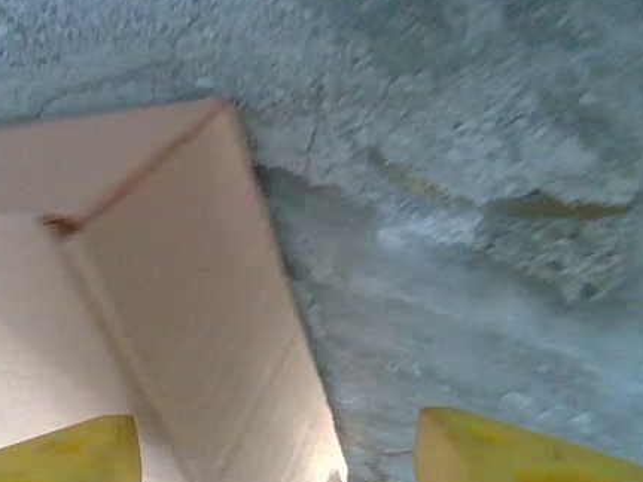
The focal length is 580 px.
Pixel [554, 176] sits 91 mm from the camera.
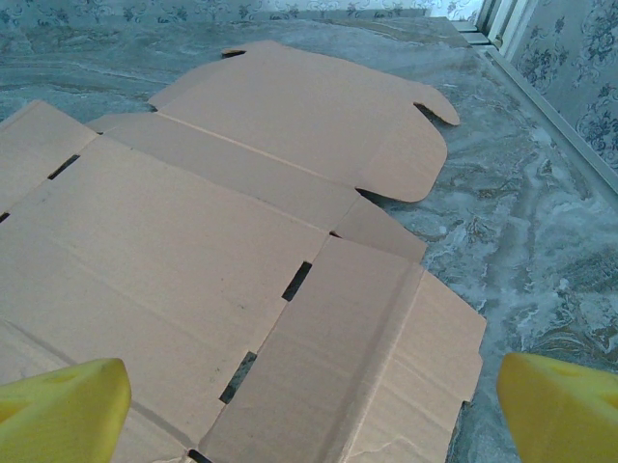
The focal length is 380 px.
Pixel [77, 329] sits 153 mm from the camera.
